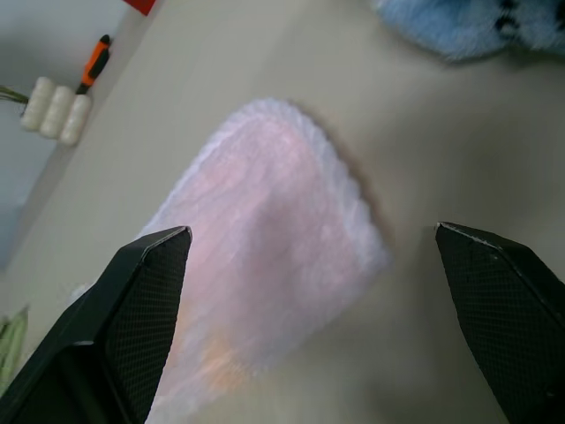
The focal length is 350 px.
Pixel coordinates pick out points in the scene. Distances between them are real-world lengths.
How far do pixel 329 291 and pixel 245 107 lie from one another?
4.53 inches

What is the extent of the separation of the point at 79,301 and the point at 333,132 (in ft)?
0.34

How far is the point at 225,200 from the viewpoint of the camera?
0.18 m

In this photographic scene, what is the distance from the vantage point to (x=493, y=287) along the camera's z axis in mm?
72

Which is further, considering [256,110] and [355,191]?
[256,110]

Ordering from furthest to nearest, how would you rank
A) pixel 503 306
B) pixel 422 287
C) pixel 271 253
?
pixel 271 253 > pixel 422 287 > pixel 503 306

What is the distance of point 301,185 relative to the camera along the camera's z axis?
13.9 centimetres

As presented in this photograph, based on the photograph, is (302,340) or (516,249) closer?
(516,249)

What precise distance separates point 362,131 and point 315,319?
6.9 cm

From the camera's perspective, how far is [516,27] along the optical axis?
0.09m

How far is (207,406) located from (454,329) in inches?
4.29

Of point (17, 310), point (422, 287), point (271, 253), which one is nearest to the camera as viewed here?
point (422, 287)

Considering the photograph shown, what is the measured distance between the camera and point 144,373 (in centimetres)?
6.8

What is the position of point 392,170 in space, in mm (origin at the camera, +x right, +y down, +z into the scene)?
(37, -13, 113)

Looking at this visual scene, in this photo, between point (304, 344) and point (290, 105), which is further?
point (290, 105)

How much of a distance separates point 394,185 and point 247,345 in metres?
0.08

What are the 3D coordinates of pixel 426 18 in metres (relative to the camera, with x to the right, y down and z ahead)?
(0.046, -0.060, 0.108)

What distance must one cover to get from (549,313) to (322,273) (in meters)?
0.07

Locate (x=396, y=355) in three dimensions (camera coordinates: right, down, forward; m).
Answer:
(0.032, 0.040, 0.095)

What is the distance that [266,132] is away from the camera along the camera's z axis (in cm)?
16.6

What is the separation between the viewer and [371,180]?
117mm

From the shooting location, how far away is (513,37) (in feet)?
0.31

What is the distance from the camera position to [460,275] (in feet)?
0.27
